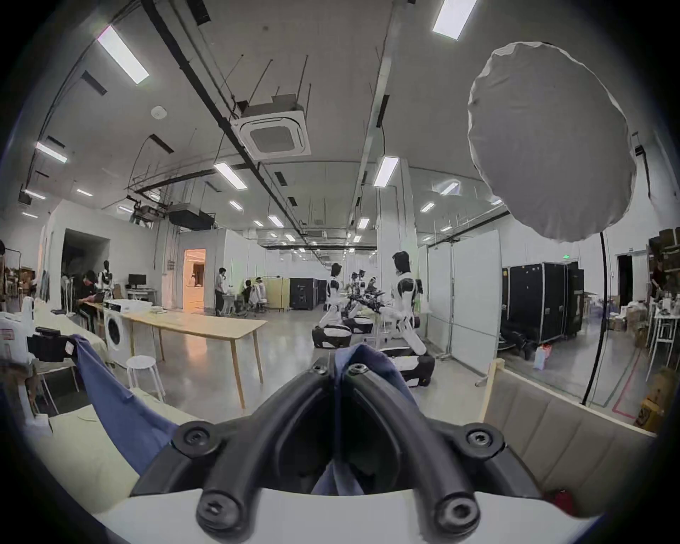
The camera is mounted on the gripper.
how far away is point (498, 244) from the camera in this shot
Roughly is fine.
Close to 1.77 m.
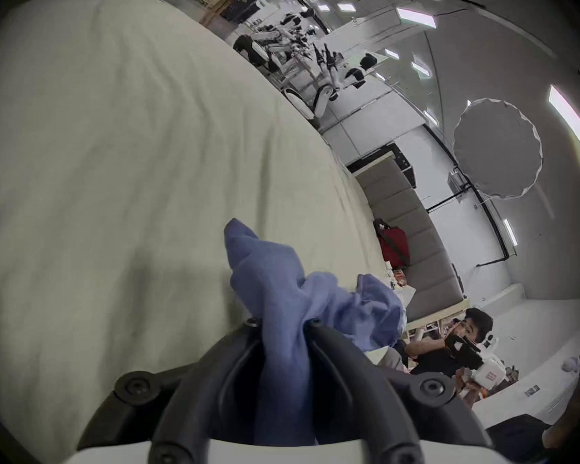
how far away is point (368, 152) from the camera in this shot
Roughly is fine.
Close to 2.65 m.
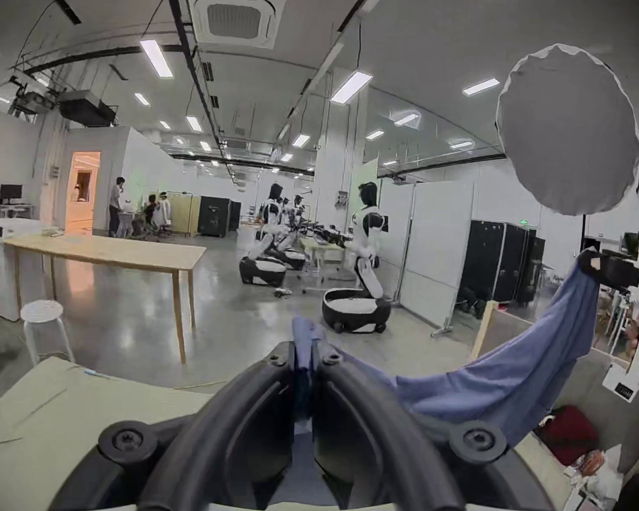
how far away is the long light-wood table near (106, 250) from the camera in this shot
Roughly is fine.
Close to 1.23 m.
